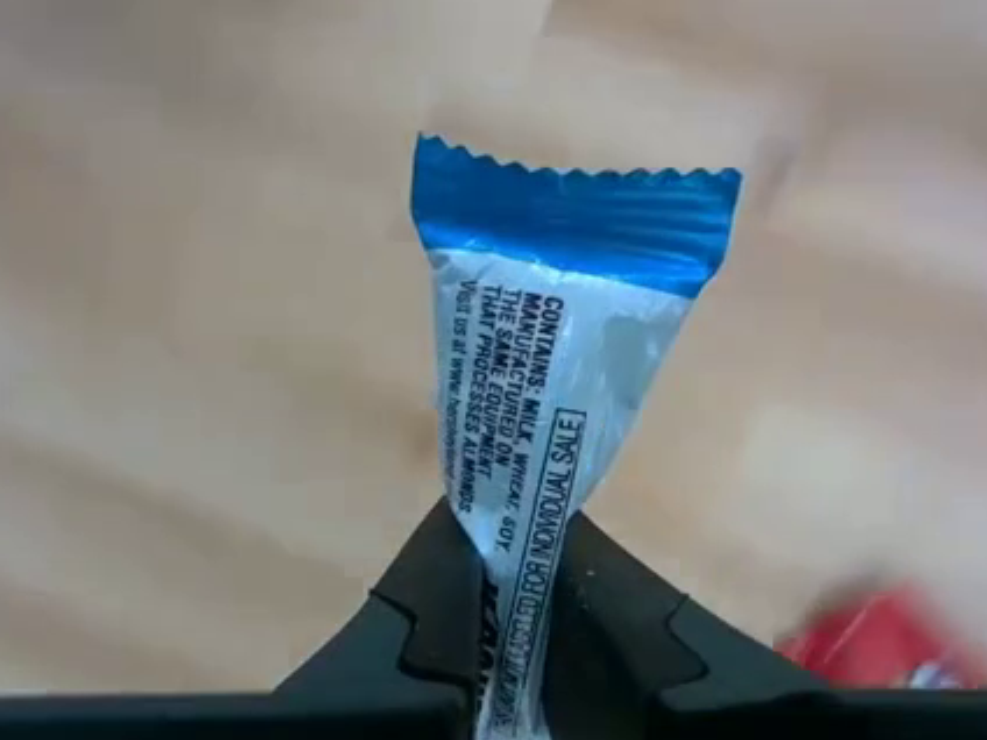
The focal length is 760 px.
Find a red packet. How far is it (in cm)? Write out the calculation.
Position in the image: (871, 641)
Endpoints: (785, 637), (953, 637)
Size in pixels = 953 - 785 = 168 px
True size ≈ 4.4 cm
Distance = focal length * true size / size in pixels = 760 * 4.4 / 168 = 19.9 cm
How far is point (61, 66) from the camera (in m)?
0.212
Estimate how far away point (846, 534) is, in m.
0.206
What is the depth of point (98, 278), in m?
0.217
